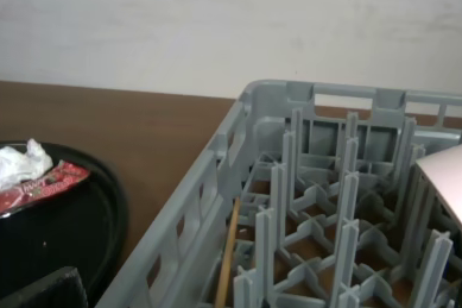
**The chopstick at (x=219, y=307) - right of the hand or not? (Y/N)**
N

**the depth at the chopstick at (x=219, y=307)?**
around 267mm

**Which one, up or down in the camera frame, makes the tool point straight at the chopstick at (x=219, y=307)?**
down

